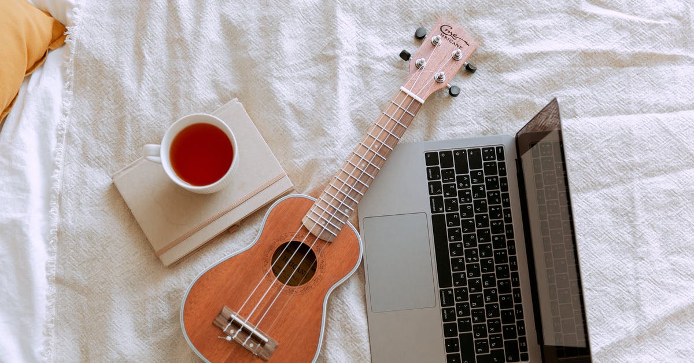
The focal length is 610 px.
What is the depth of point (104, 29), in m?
0.799
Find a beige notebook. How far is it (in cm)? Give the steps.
Pixel: (202, 211)
Opposite edges: (139, 225), (274, 157)
Apparent span = √((274 - 139)² + (225 - 157)²) = 151 px
Real span ≈ 19.1 cm
Distance from the camera = focal length · real span / apparent span = 610 · 19.1 / 151 = 77.2 cm
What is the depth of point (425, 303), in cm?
74.3
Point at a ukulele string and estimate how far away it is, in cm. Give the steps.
Pixel: (304, 239)
Opposite edges: (233, 337), (435, 49)
Apparent span = √((435 - 233)² + (337 - 49)²) = 352 px
Real span ≈ 42.1 cm
Distance from the camera = focal length · real span / apparent span = 610 · 42.1 / 352 = 73.0 cm
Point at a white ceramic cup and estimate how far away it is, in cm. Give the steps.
Pixel: (166, 146)
Opposite edges: (144, 145), (236, 161)
Apparent span = √((236 - 144)² + (161 - 145)²) = 93 px
Real span ≈ 10.9 cm
Distance from the camera = focal length · real span / apparent span = 610 · 10.9 / 93 = 71.5 cm
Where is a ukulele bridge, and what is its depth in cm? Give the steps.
Pixel: (245, 334)
Opposite edges: (217, 315), (273, 352)
Apparent span = √((273 - 217)² + (352 - 315)²) = 67 px
Real span ≈ 7.8 cm
Distance from the camera = focal length · real span / apparent span = 610 · 7.8 / 67 = 71.0 cm
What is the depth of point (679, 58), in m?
0.819
